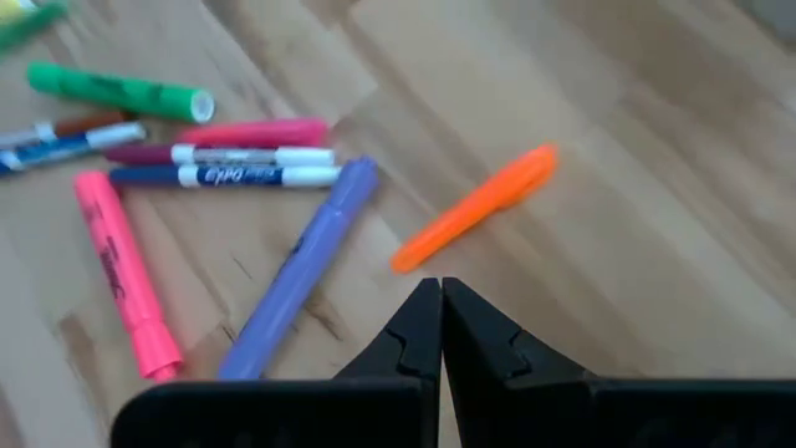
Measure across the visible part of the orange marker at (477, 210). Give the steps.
Actual size ~ 9.0 cm
Opposite edges: (398, 271), (556, 151)
Size in the image = sqrt((556 - 398)**2 + (271 - 151)**2) = 198 px
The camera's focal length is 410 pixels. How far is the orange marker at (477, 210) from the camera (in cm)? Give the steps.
Distance = focal length * actual size / size in the image = 410 * 9.0 / 198 = 18.6 cm
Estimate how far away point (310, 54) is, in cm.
22.2
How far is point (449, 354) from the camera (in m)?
0.09
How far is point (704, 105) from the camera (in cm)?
17.6
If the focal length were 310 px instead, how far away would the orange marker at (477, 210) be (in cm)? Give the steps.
Distance = focal length * actual size / size in the image = 310 * 9.0 / 198 = 14.1 cm
